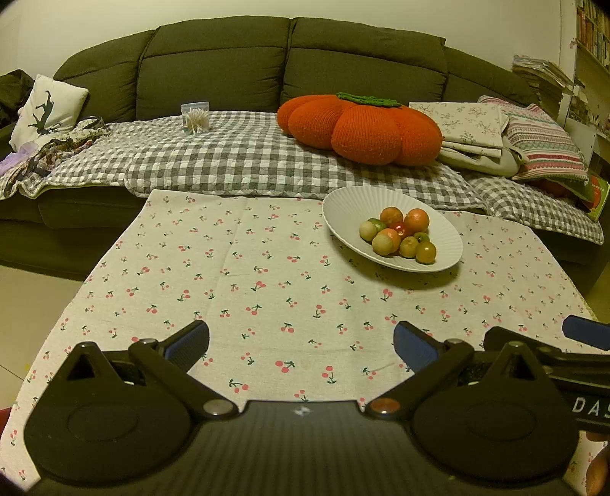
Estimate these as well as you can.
Compare the depth of the orange pumpkin cushion seen at (362, 126) and the dark green sofa seen at (290, 57); which is closer to the camera?
the orange pumpkin cushion
If you stretched a string from the dark green sofa seen at (290, 57) straight to the orange pumpkin cushion seen at (362, 126), how long would it be?
623 mm
i need the depth for the cherry-print tablecloth seen at (267, 290)
317 mm
Distance from camera: which is greater, point (178, 81) or the checked blanket seen at (236, 160)?
point (178, 81)
Give me the depth of the white ribbed plate seen at (343, 206).
413 mm
